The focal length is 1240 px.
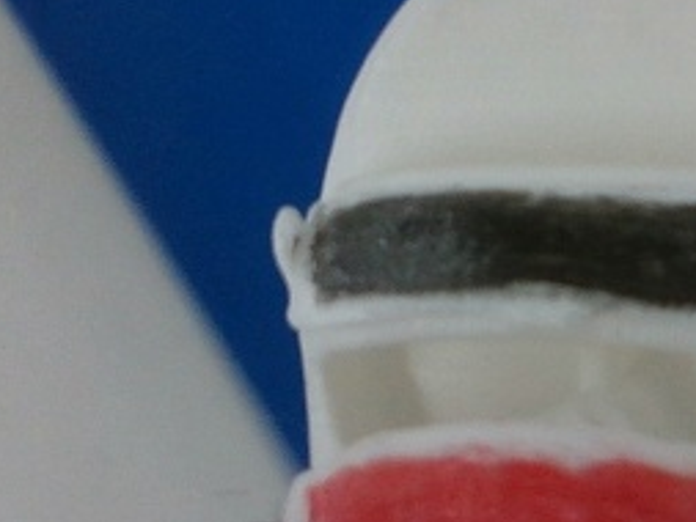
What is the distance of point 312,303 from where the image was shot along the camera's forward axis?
0.367ft

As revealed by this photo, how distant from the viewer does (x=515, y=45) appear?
0.120 metres

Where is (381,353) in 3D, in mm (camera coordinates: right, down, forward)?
(3, 8, 111)

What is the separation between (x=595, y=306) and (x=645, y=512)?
0.017 meters

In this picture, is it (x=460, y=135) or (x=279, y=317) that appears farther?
(x=279, y=317)

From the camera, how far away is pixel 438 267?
4.16 inches

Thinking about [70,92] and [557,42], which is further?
[70,92]

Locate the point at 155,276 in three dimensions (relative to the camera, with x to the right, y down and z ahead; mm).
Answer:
(-30, 2, 200)

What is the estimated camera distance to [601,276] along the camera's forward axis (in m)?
0.102

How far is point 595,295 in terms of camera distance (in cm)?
10.2

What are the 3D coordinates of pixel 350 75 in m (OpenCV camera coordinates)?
(0.001, -0.028, 0.191)

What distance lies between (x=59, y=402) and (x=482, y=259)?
0.381 ft

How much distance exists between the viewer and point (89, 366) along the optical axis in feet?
0.663

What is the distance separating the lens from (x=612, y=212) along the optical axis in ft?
0.337

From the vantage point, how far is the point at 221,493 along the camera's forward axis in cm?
20.5

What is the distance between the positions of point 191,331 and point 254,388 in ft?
0.044

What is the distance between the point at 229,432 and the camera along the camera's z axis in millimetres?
204

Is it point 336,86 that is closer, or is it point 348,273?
point 348,273

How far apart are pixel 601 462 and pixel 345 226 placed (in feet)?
0.100

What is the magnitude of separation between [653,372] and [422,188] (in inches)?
1.01

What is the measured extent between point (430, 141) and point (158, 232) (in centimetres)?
9.0
